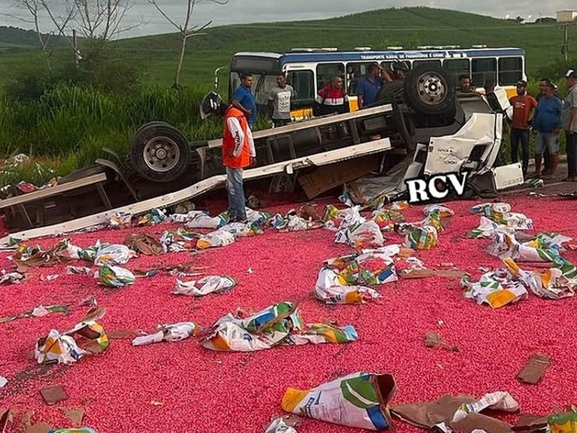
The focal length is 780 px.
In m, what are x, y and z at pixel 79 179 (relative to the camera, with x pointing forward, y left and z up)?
(9.40, 2.46, 0.43)

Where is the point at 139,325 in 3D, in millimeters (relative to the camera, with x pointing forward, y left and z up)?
(5120, 961, -707)

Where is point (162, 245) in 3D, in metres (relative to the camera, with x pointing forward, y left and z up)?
(7.68, 1.22, -0.28)

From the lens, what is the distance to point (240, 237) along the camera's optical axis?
8.05 metres

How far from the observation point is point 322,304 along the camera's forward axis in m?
5.35

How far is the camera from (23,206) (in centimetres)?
902

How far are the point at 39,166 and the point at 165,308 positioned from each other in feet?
26.7

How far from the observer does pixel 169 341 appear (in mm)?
4747

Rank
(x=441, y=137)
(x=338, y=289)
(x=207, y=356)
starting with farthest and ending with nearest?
(x=441, y=137), (x=338, y=289), (x=207, y=356)

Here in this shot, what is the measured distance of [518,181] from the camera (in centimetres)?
997

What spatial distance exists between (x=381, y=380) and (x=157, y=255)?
4.24 m

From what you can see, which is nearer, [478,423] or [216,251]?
[478,423]

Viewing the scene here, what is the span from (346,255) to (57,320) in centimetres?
243

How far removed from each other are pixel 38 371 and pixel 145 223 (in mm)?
4728

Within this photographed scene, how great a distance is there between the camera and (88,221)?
8990 mm

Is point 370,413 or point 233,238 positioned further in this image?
point 233,238

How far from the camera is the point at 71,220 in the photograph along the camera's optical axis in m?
9.24

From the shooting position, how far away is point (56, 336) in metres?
4.55

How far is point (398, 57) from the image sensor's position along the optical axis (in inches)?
718

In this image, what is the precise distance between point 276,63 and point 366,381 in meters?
13.8

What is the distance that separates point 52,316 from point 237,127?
3.69 metres

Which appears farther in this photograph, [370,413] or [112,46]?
[112,46]

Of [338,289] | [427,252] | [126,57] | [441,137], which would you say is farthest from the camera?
[126,57]
